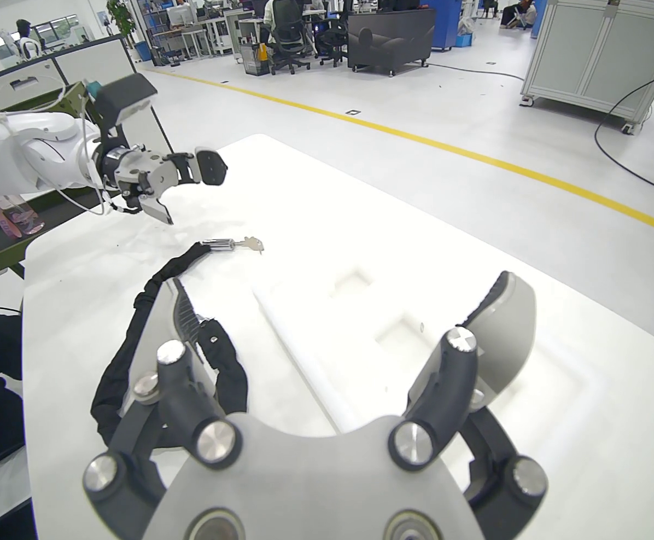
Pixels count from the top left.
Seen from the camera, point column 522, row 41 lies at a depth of 3.66 m.
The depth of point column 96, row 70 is 1.32 m.
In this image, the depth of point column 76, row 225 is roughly 0.53 m.
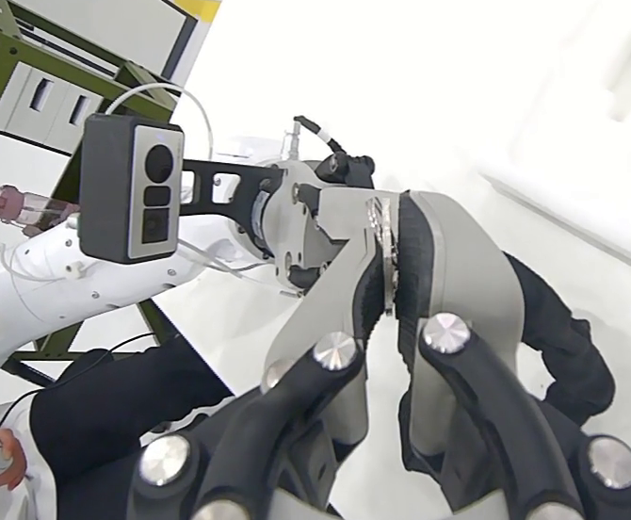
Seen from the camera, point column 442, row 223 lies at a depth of 0.10 m.
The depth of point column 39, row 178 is 2.62 m.
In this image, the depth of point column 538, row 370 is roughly 0.30 m.
